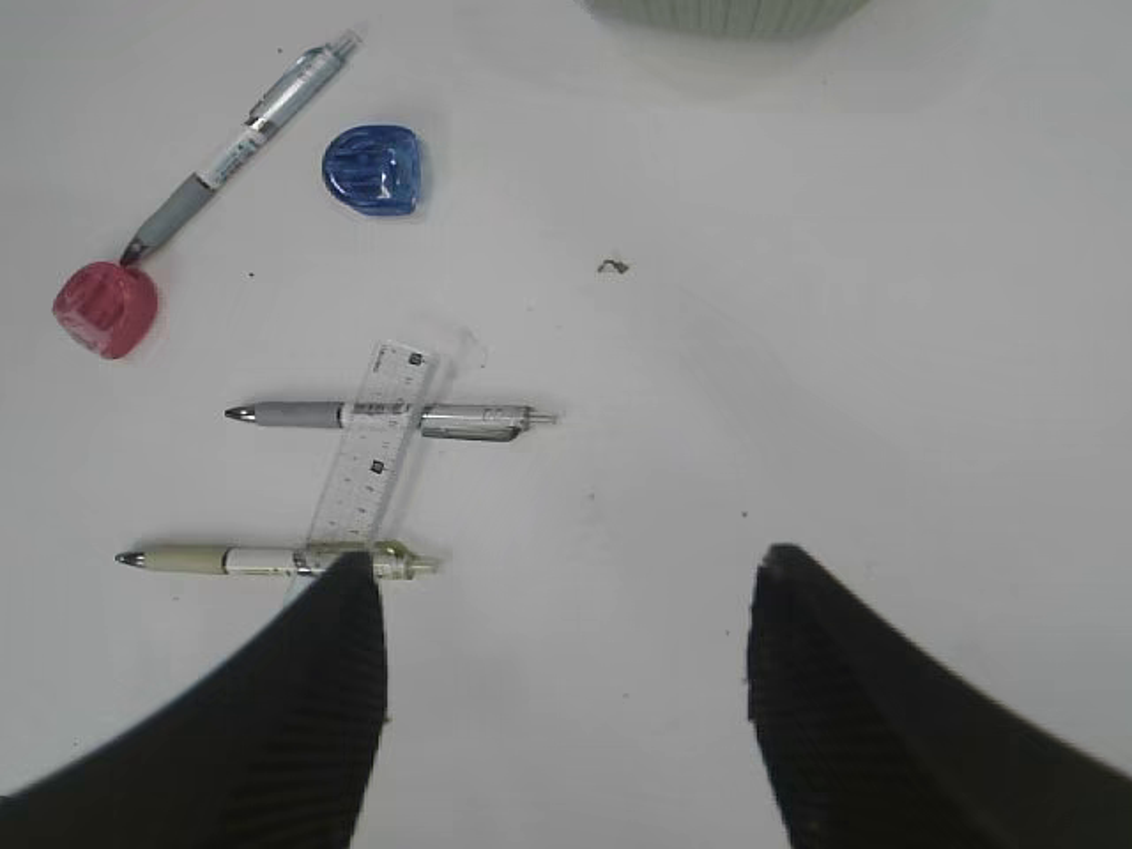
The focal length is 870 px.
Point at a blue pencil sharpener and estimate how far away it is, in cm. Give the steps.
Pixel: (372, 167)
Opposite edges: (322, 170), (420, 170)
Size in pixels = 420 - 322 = 98 px
Actual size ≈ 4.2 cm
Distance from the camera = focal length · actual size / size in pixels = 870 · 4.2 / 98 = 37.3 cm
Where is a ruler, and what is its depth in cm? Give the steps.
Pixel: (382, 420)
Opposite edges: (336, 542), (408, 347)
Size in pixels = √((408 - 336)² + (542 - 347)²) = 208 px
Actual size ≈ 9.2 cm
Distance from the camera = focal length · actual size / size in pixels = 870 · 9.2 / 208 = 38.5 cm
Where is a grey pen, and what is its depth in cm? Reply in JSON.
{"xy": [321, 62], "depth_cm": 39.2}
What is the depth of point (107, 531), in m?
0.412
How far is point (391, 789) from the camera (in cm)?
39.0
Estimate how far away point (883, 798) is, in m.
0.076
